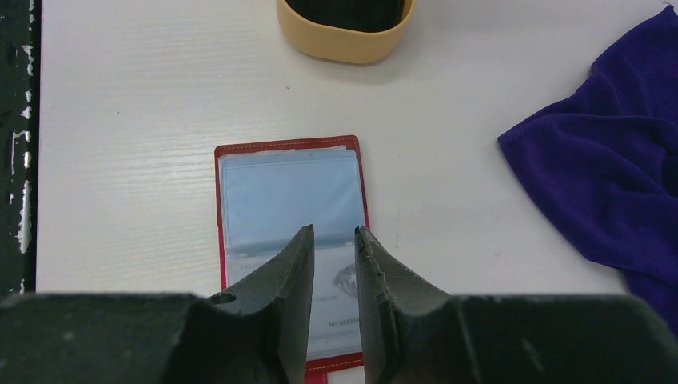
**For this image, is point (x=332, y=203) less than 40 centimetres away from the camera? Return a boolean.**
true

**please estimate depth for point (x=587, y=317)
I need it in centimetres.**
Roughly 3.2 centimetres.

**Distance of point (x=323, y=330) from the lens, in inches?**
Maybe 8.7 inches.

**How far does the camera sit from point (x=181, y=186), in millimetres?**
I'd say 238 millimetres.

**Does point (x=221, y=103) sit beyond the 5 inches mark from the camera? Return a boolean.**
true

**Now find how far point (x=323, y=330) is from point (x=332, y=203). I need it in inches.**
Estimated: 3.3 inches.

